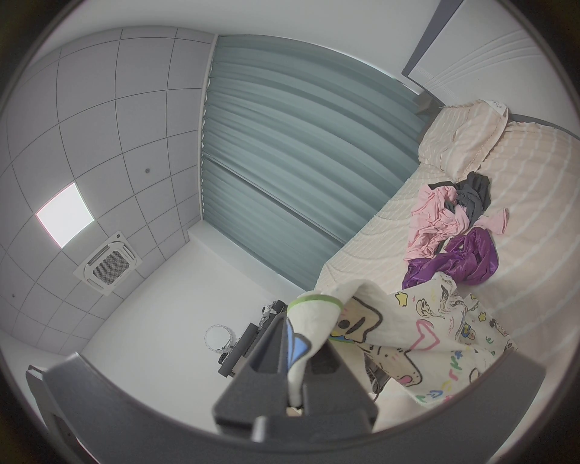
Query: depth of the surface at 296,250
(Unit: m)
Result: About 2.44 meters
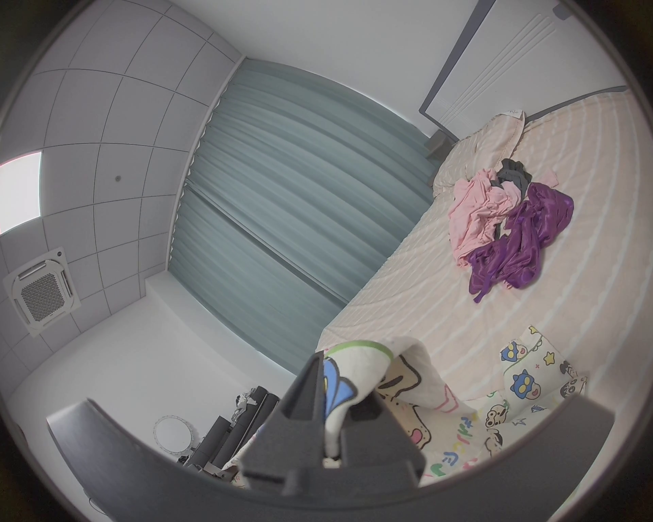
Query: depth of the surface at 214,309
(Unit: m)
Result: About 2.34 meters
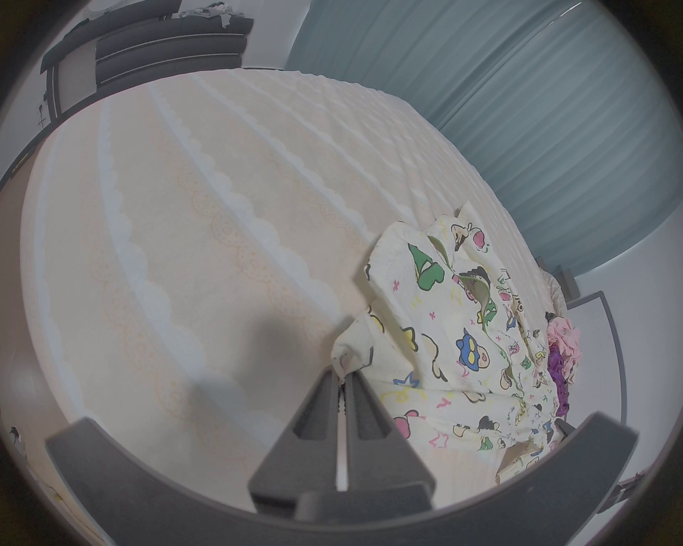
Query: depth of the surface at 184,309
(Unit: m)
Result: About 0.08 meters
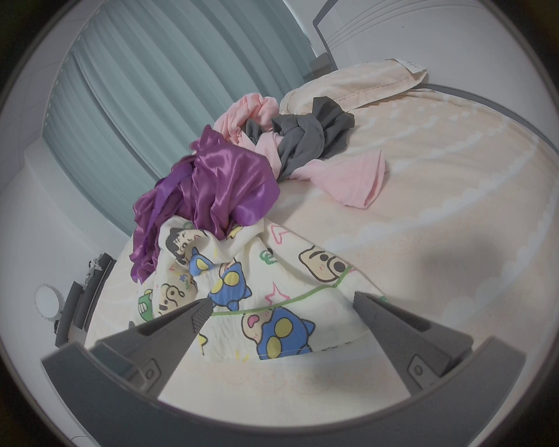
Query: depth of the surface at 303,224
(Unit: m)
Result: About 0.15 meters
